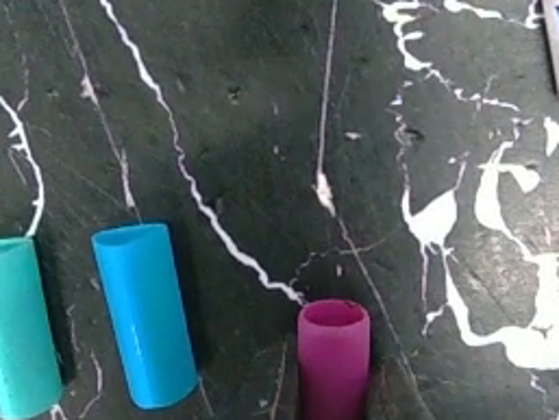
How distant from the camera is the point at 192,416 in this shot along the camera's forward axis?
6.25 inches

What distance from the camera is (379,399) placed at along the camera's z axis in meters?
0.113

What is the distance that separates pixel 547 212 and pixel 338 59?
1.74 inches

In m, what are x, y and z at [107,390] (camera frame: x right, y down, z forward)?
(-0.031, 0.033, 0.159)

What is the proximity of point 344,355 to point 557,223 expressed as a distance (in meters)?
0.047

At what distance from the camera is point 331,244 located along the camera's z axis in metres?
0.148

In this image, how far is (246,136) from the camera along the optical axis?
14.5cm

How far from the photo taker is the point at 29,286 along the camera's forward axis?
14.8cm

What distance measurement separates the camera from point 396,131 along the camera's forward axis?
14.3 cm

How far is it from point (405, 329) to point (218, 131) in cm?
4.8

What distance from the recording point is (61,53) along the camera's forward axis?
0.470 ft

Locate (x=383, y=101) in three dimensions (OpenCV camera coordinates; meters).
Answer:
(0.017, -0.018, 0.142)

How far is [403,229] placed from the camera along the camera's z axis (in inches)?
5.79

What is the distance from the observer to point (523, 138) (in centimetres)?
14.1

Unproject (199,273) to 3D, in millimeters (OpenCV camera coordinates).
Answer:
(-14, 11, 151)

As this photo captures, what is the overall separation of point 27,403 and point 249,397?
53 millimetres

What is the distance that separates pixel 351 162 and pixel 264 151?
0.015 m

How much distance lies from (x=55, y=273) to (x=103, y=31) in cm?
4.3
